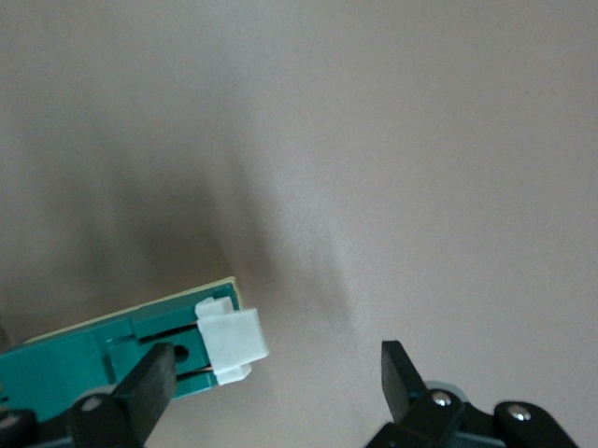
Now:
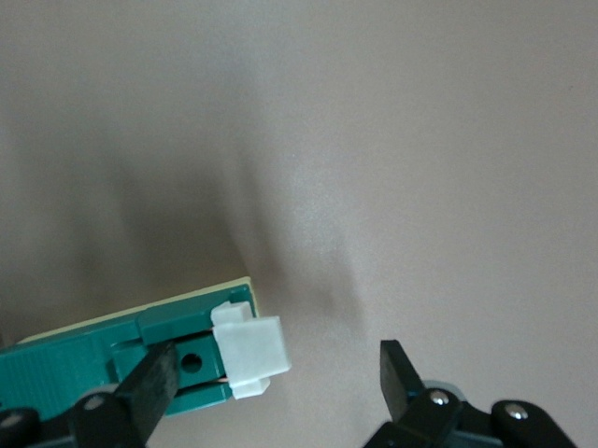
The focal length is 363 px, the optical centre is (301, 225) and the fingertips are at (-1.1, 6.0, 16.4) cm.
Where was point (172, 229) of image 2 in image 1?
[164, 233]
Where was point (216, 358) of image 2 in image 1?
[201, 349]
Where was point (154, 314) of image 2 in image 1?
[146, 311]
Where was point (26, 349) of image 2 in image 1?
[29, 347]
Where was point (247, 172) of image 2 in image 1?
[235, 175]
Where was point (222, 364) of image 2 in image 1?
[207, 354]
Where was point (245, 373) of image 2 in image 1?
[228, 361]
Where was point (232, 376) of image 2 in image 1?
[215, 364]
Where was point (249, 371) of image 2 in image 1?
[231, 359]
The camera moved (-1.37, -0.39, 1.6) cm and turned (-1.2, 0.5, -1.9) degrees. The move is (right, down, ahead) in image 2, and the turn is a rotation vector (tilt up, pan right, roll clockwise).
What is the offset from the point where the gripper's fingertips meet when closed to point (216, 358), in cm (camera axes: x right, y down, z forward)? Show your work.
In image 1: (201, 349)
Lens distortion: small
Without the rotation = (201, 349) rotated by (1.2, -0.5, 1.9) degrees = (194, 337)
Parallax in x = 194 - 216 = -22 px
Pixels from centre = 194 - 301 = -107 px
Depth = (focal length × move right - pixels from centre × move ahead) / parallax = (363 × (-1.37) - (-107) × 1.6) / (-22) = (-497.31 - (-171.2)) / (-22) = -326.11 / (-22) = 14.8 cm
Right of the camera = (x - centre x) × depth / focal length = (216 - 301) × 14.8 / 363 = -3.5 cm
Down from the camera = (y - centre y) × depth / focal length = (358 - 225) × 14.8 / 363 = 5.4 cm
Offset = (right, down, depth) - fingertips = (-3.5, 5.4, 14.8) - (-1.1, 6.0, 16.4) = (-2.4, -0.6, -1.6) cm
Between the fingers? maybe
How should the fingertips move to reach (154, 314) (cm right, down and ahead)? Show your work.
In image 1: (146, 311)
Lens distortion: small
Without the rotation = (146, 311) rotated by (1.2, -0.5, 1.9) degrees = (140, 298)
Parallax in y = 298 - 314 = -16 px
Pixels from centre = 298 - 225 = 73 px
Depth = (focal length × move down - pixels from centre × move ahead) / parallax = (363 × (-0.39) - 73 × 1.6) / (-16) = (-141.57 - 116.8) / (-16) = -258.37 / (-16) = 16.1 cm
Right of the camera = (x - centre x) × depth / focal length = (154 - 301) × 16.1 / 363 = -6.5 cm
Down from the camera = (y - centre y) × depth / focal length = (314 - 225) × 16.1 / 363 = 3.9 cm
Offset = (right, down, depth) - fingertips = (-6.5, 3.9, 16.1) - (-1.1, 6.0, 16.4) = (-5.4, -2.1, -0.3) cm
Between the fingers? no
